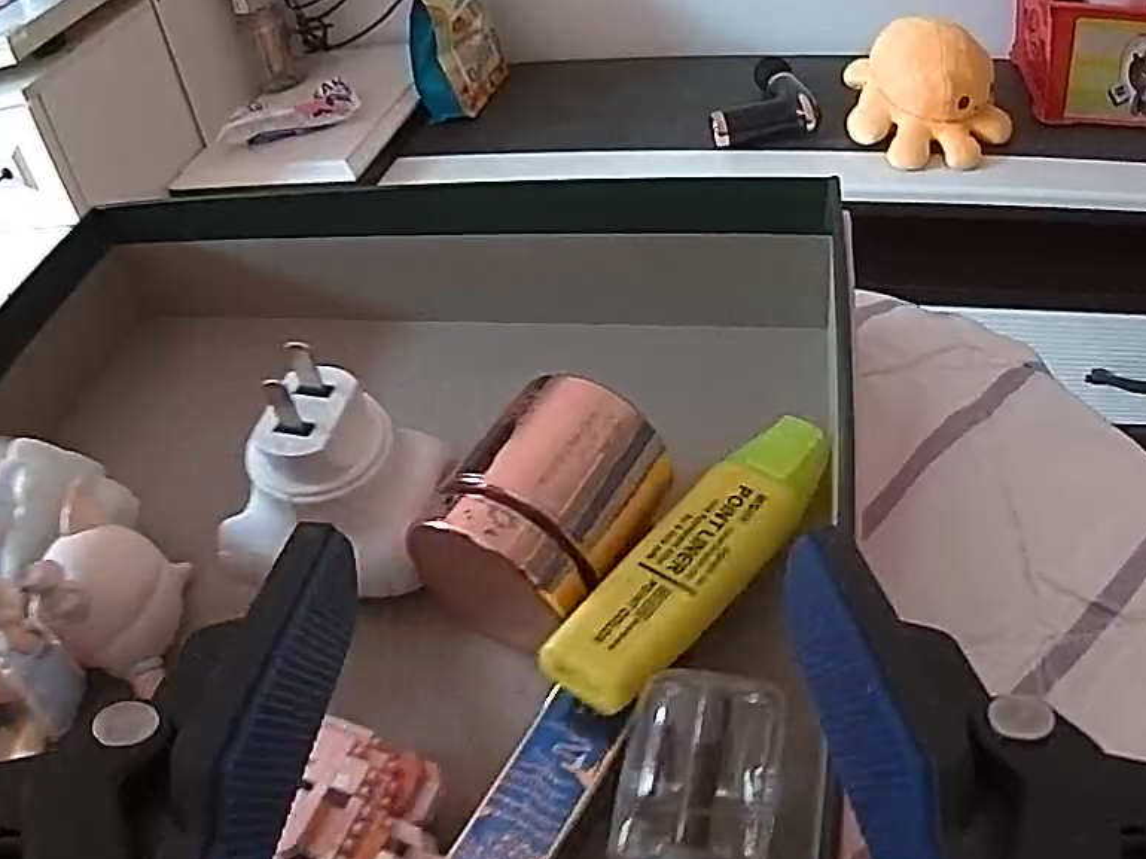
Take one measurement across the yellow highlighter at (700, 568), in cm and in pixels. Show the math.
Actual span: about 2.4 cm
Endpoints: (657, 526), (733, 601)
Span in the image = sqrt((733 - 657)^2 + (601 - 526)^2) = 107 px
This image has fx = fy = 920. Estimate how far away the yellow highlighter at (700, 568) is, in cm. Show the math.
Depth = focal length * actual span / span in the image = 920 * 2.4 / 107 = 20.6 cm
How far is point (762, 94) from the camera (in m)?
1.119
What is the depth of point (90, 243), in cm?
32.4
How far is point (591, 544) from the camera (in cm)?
19.8
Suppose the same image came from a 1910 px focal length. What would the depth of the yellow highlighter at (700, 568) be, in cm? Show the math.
Depth = focal length * actual span / span in the image = 1910 * 2.4 / 107 = 42.8 cm
